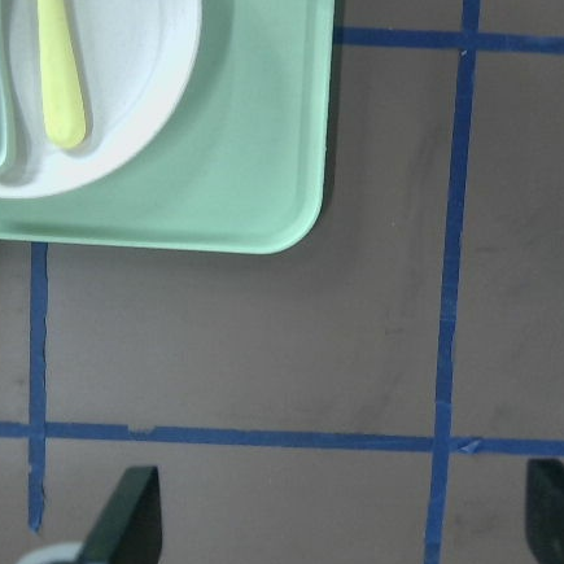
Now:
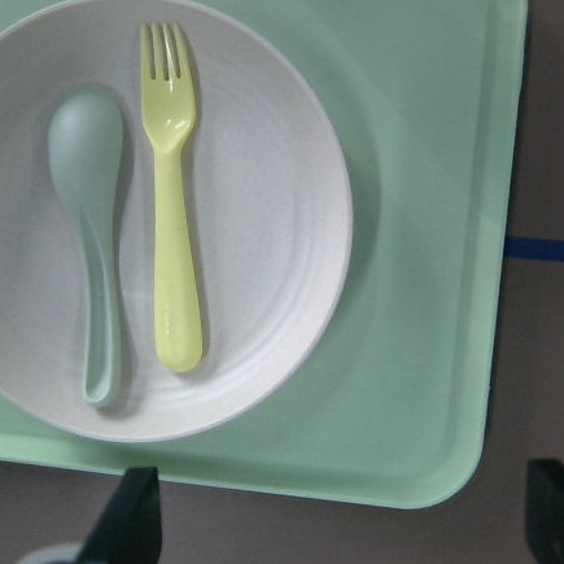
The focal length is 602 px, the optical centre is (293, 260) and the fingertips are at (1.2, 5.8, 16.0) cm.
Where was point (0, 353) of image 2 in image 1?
out of view
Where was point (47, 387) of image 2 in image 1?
out of view
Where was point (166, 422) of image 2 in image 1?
[56, 186]
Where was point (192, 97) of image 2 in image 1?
out of view
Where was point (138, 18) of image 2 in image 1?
out of view
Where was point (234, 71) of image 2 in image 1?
out of view
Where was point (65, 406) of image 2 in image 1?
out of view
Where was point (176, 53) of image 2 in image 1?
out of view
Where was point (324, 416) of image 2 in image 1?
[195, 186]
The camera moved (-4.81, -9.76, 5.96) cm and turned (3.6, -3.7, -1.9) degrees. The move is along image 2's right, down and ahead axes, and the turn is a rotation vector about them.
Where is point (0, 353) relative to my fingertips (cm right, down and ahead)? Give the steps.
Match in image 1: out of view, so can't triangulate
Depth ≈ 28.2 cm
Right of the camera = (x − centre x) × depth ÷ focal length = (0 − 293) × 28.2 ÷ 602 = -13.7 cm
Down from the camera = (y − centre y) × depth ÷ focal length = (353 − 260) × 28.2 ÷ 602 = 4.4 cm
Offset = (right, down, depth) − fingertips = (-13.7, 4.4, 28.2) − (1.2, 5.8, 16.0) = (-14.9, -1.4, 12.2) cm
Would the fingertips close on that exact spot? no
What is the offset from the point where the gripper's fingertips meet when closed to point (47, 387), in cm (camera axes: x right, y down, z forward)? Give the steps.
Match in image 1: out of view, so can't triangulate
Depth ≈ 28.2 cm
Right of the camera = (x − centre x) × depth ÷ focal length = (47 − 293) × 28.2 ÷ 602 = -11.5 cm
Down from the camera = (y − centre y) × depth ÷ focal length = (387 − 260) × 28.2 ÷ 602 = 5.9 cm
Offset = (right, down, depth) − fingertips = (-11.5, 5.9, 28.2) − (1.2, 5.8, 16.0) = (-12.7, 0.1, 12.2) cm
Would the fingertips close on that exact spot? no
